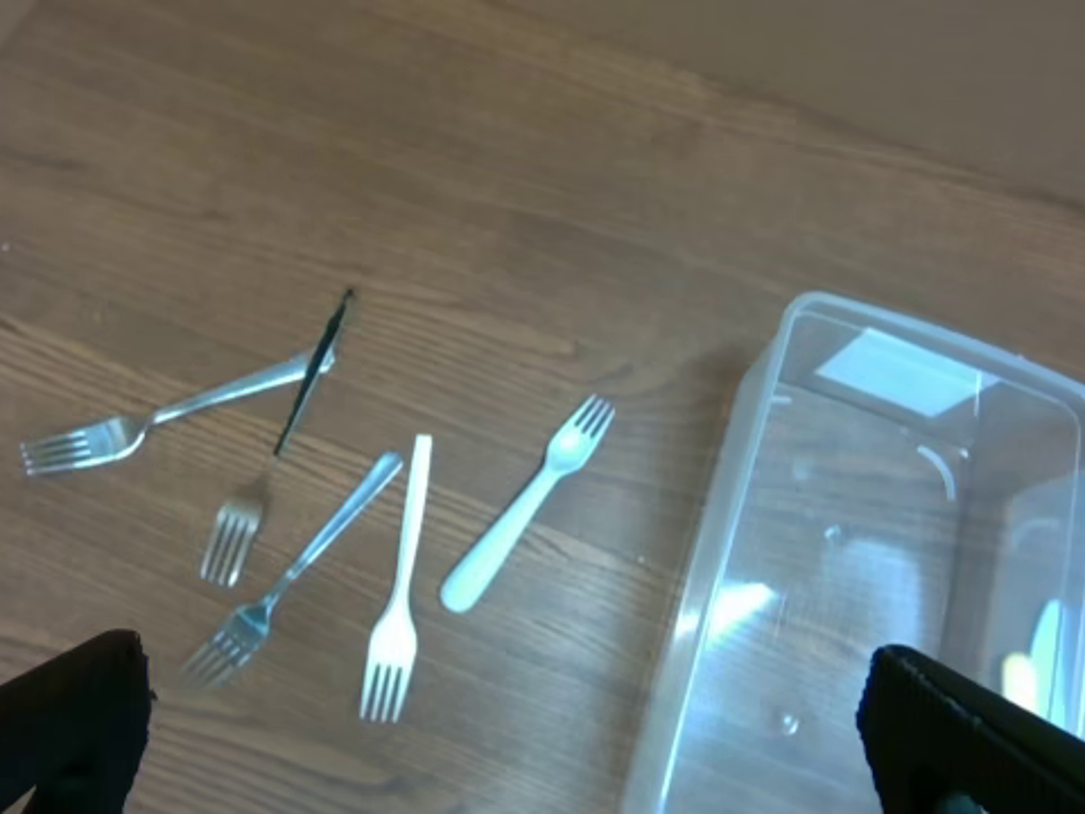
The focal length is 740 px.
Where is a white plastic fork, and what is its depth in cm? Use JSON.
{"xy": [394, 636], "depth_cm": 42.8}
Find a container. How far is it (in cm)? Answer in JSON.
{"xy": [900, 527], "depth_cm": 46.9}
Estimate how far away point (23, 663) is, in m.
0.412
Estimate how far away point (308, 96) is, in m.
0.542
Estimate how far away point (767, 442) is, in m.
0.480
